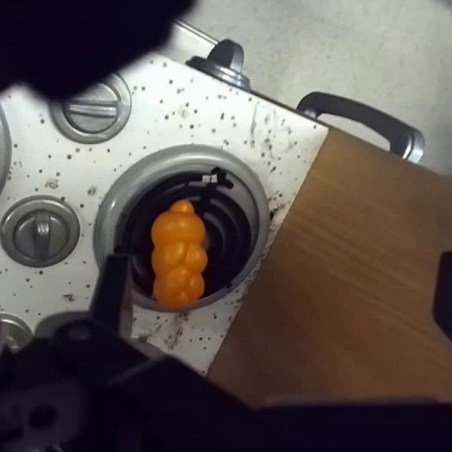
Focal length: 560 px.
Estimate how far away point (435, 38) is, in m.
1.138
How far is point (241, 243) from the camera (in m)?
0.431
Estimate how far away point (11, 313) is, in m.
0.406
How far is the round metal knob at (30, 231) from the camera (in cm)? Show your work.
Physical size ~ 5.2 cm
Edge pixels: (0, 231), (78, 231)
Size in the image = 78 - 0 = 78 px
Distance = focal length * physical size / size in the image = 560 * 5.2 / 78 = 37.3 cm
